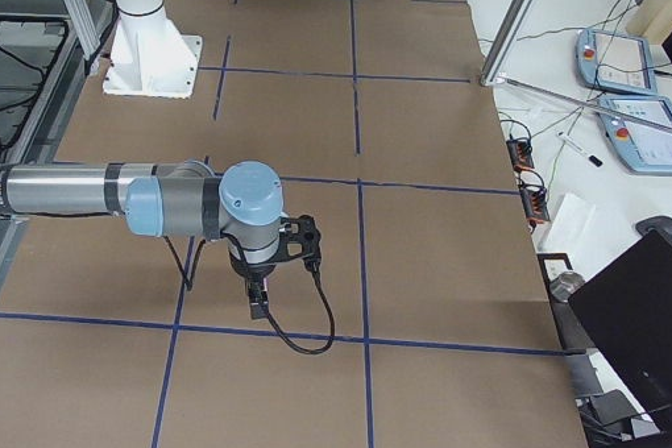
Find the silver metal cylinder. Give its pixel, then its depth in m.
(561, 287), 1.080 m
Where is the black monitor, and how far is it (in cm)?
(638, 306), 82.3 cm
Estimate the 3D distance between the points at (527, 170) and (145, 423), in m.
1.178
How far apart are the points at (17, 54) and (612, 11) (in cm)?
270.2
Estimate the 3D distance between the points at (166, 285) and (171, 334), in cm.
11.0
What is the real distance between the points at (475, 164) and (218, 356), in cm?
81.4
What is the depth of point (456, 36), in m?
1.582
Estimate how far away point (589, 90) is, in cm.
157.1
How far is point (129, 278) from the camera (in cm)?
108.6
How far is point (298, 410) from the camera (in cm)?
92.9
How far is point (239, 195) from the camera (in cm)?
57.2
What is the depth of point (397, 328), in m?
1.023
